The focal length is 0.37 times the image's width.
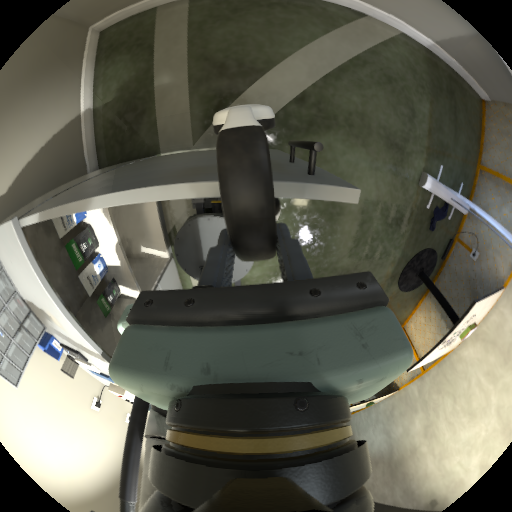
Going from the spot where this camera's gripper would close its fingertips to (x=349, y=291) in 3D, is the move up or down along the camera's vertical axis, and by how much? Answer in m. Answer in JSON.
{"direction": "down", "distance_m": 0.032}

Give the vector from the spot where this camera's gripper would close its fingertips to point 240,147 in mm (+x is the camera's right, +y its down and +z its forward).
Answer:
(-8, -50, -58)

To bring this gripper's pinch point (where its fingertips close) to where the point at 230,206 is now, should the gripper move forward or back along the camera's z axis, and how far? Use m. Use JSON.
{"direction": "back", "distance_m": 0.047}

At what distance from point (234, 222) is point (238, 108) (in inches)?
3.72

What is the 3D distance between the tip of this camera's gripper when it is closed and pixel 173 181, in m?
0.111

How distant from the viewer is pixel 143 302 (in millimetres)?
74

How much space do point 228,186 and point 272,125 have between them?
0.406 ft

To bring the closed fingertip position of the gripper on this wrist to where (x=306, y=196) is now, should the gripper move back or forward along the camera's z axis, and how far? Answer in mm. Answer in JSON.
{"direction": "forward", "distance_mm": 23}

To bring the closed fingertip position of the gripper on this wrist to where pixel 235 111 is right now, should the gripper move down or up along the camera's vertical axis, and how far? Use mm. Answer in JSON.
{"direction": "up", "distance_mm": 92}

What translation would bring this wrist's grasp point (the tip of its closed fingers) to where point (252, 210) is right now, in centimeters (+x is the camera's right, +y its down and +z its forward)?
(-0.1, -1.1, -4.6)

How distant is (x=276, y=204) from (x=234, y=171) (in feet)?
0.484

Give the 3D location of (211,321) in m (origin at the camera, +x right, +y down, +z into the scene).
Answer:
(-0.016, 0.023, 0.064)

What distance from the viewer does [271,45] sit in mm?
518

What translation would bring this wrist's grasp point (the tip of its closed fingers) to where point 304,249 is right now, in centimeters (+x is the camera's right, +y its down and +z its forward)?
(31.6, -2.5, 104.7)

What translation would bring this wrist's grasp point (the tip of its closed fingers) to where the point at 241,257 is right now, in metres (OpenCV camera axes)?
(-0.011, 0.019, -0.005)

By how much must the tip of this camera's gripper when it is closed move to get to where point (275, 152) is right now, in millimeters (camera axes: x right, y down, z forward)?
(68, -334, 417)

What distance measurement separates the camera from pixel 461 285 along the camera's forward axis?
1.066 meters

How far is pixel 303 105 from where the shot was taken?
28.34 inches

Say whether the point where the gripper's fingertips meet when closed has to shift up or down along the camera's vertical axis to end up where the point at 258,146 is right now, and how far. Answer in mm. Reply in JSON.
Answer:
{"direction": "up", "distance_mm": 50}

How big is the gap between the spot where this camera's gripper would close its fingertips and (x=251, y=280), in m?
1.205
